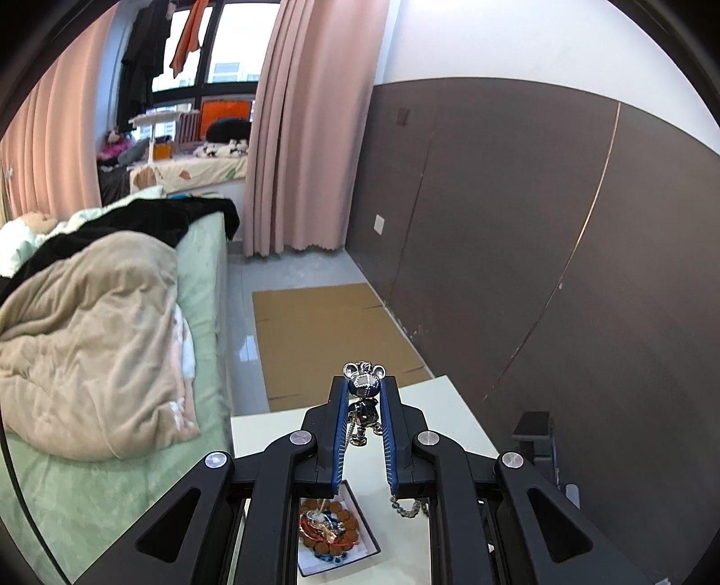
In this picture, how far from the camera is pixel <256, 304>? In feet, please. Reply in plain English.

Relative to the camera, pixel <256, 304> sits at a depth of 4.4 ft.

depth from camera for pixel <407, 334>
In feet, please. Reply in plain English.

The distance from the camera to pixel <407, 334> is 4.4 ft.

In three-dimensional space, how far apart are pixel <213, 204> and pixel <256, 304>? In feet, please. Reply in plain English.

The distance separating pixel <213, 204> and pixel <256, 304> is roughly 1.8 ft.

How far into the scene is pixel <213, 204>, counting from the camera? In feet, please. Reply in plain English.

From where the picture was taken, pixel <213, 204> is about 3.5 ft away.

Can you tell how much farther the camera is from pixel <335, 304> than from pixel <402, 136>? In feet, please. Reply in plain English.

The depth of pixel <335, 304> exceeds that of pixel <402, 136> by 1.0 ft.

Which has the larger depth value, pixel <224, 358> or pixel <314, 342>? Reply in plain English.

Checking pixel <224, 358> against pixel <314, 342>, the farther from the camera turns out to be pixel <314, 342>.

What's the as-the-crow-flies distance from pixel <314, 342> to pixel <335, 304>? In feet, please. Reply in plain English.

The distance from pixel <314, 342> to pixel <335, 304> is 1.0 ft.

